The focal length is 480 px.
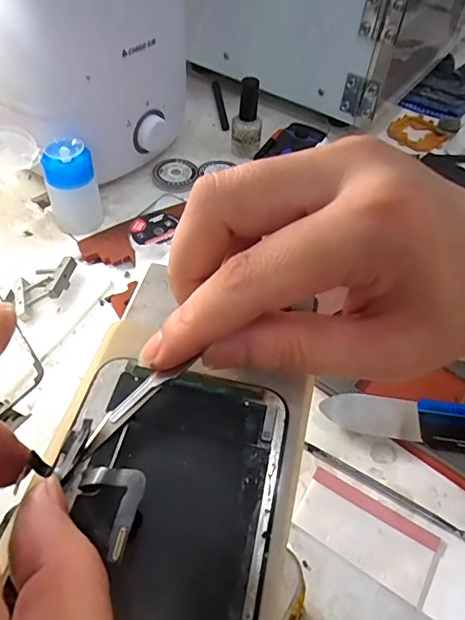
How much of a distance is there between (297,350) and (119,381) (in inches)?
2.45

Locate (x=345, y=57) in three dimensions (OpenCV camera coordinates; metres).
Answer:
(0.116, -0.260, 0.490)

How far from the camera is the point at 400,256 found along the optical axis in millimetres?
129

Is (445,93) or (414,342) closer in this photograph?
(414,342)

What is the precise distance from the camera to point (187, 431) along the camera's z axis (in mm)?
155

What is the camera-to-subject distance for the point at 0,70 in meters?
0.377

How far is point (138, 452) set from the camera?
0.496 ft

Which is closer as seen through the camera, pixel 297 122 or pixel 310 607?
pixel 310 607

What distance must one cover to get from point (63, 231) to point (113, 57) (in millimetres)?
153

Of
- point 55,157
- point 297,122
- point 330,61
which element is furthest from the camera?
point 297,122

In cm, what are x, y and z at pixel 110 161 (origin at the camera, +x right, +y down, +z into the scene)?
(-11.5, -13.9, 44.8)

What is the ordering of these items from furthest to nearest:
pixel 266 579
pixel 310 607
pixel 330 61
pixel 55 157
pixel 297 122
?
pixel 297 122 > pixel 330 61 > pixel 55 157 > pixel 310 607 > pixel 266 579

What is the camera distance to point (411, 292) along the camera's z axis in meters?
0.137

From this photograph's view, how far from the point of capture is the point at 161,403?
16.0 centimetres

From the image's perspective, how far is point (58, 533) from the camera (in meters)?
0.113

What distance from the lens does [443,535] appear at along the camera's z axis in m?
0.286

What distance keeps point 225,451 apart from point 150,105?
37.9 centimetres

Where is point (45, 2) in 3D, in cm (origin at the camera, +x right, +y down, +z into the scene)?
(-13.5, -22.2, 34.4)

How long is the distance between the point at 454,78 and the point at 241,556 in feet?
2.234

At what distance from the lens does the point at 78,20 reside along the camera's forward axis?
1.193 ft

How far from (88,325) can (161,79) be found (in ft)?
0.788

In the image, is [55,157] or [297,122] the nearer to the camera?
[55,157]

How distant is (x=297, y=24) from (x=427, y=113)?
0.648ft
